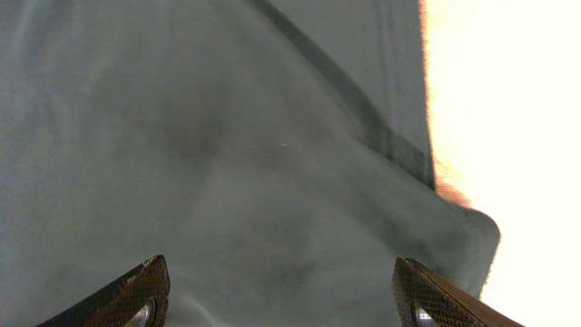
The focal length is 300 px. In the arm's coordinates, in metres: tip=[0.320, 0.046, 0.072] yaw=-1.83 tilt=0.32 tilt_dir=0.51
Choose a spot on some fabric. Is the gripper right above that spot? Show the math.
Fabric: at (214, 140)
Going straight down, the gripper lands at: (319, 194)
Gap right in the image ≈ -0.066 m
Gap up in the image ≈ 0.030 m
Image right, in the arm's axes = (cos(yaw), sin(yaw)) = (cos(-1.83), sin(-1.83)) = (-0.256, -0.967)
Image up, in the arm's axes = (-sin(yaw), cos(yaw)) = (0.967, -0.256)
Move = gap right · image right + gap up · image up = -0.066 · (-0.256, -0.967) + 0.030 · (0.967, -0.256) = (0.046, 0.056) m
Goal = tip + move = (0.320, 0.046) + (0.046, 0.056) = (0.366, 0.102) m
Length of the move = √(0.046² + 0.056²) = 0.072 m
Lined up (within 0.02 m)? 0.072 ≥ 0.02, so no
